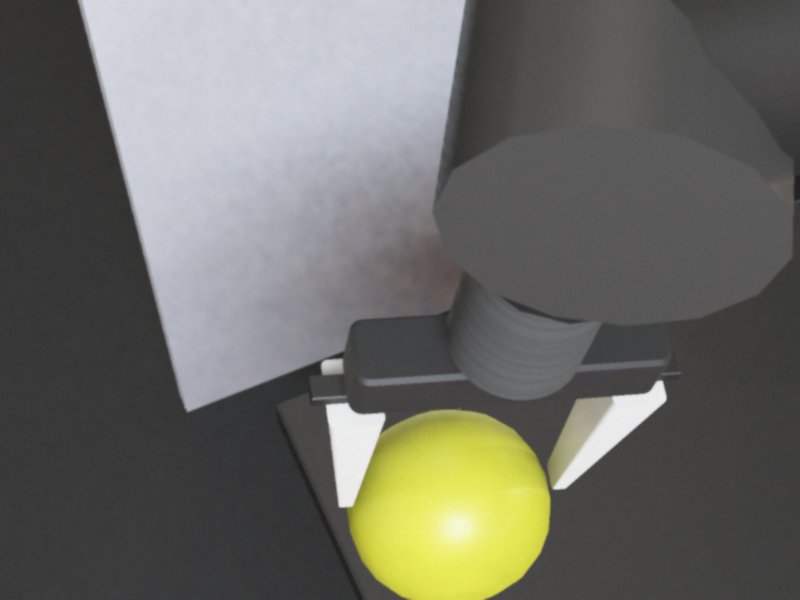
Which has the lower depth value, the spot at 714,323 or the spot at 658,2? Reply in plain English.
Depth-wise, of the spot at 714,323 and the spot at 658,2, the nearer is the spot at 658,2.
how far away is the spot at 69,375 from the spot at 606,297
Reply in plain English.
The segment joining the spot at 606,297 and the spot at 69,375 has a length of 129.7 cm.
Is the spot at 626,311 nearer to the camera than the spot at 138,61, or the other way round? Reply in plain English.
Comparing how far the spot at 138,61 and the spot at 626,311 are from the camera, the nearer is the spot at 626,311.
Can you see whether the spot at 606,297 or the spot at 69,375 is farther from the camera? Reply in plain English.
Between the spot at 606,297 and the spot at 69,375, the more distant from the lens is the spot at 69,375.
